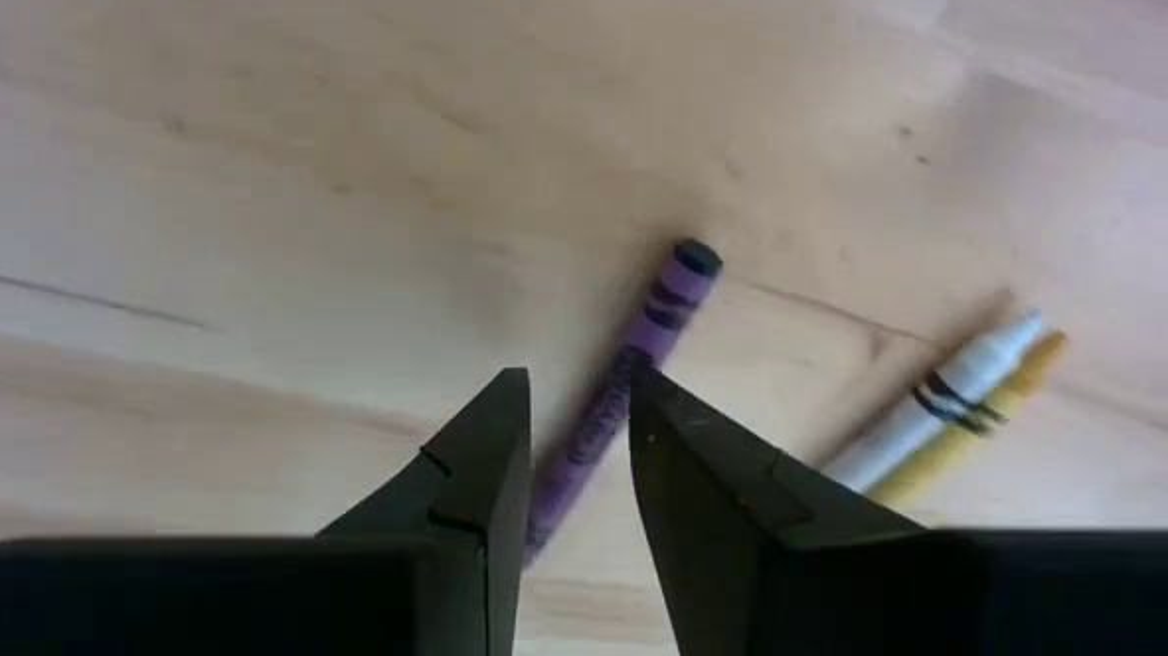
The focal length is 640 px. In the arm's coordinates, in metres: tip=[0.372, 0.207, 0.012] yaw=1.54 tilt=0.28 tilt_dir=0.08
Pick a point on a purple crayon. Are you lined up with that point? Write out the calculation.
Purple crayon: at (647, 340)
Where the gripper would land: (587, 360)
Offset right in the picture ≈ 0.010 m
Offset up in the picture ≈ 0.005 m
Picture right, in the arm's axes = (cos(yaw), sin(yaw)) = (cos(1.54), sin(1.54)) = (0.031, 1.000)
Picture up, in the arm's axes = (-sin(yaw), cos(yaw)) = (-1.000, 0.031)
Move = offset right × picture right + offset up × picture up = 0.010 × (0.031, 1.000) + 0.005 × (-1.000, 0.031) = (-0.005, 0.010) m
Target = tip + move = (0.372, 0.207) + (-0.005, 0.010) = (0.367, 0.217) m
Length of the move = √((-0.005)² + 0.010²) = 0.011 m
Lined up (within 0.02 m)? 0.011 < 0.02, so yes
